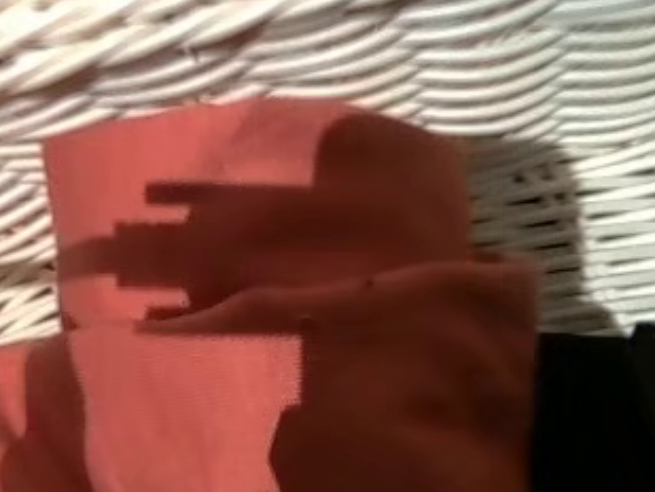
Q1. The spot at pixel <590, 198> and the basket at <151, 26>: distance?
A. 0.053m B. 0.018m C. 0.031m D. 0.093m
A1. D.

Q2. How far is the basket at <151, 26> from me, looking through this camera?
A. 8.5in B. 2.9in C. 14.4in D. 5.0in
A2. D.

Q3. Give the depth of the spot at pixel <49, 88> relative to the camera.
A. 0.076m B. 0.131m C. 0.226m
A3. B.

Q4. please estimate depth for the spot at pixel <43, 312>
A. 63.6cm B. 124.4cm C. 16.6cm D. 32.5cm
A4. C.

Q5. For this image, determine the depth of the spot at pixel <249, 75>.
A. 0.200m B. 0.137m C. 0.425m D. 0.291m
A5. B.

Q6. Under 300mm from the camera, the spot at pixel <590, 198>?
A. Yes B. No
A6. A.

